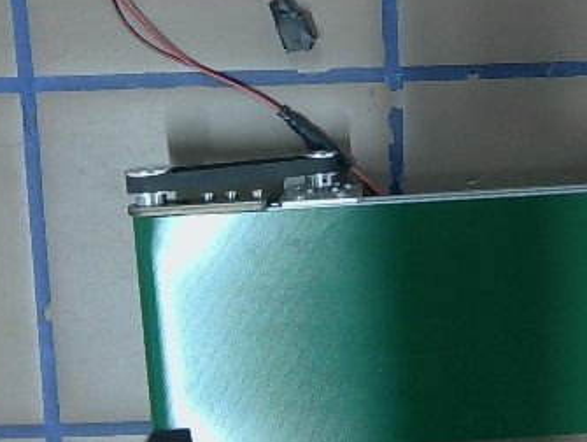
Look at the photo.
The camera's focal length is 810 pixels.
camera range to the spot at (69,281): 569 mm.
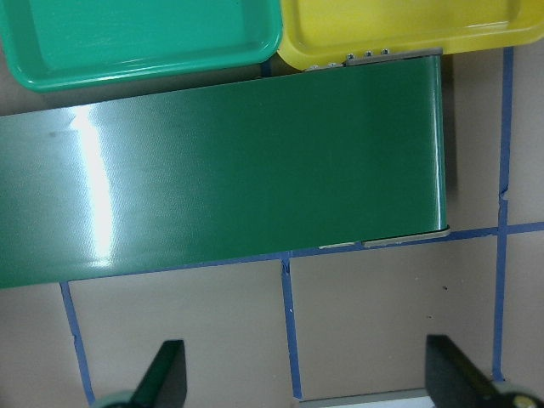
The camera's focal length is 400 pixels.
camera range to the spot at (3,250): 349 mm.
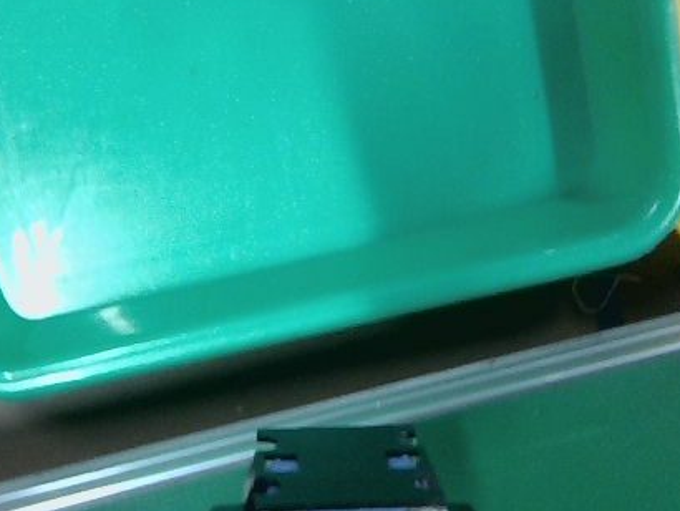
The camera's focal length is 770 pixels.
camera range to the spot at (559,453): 221 mm.
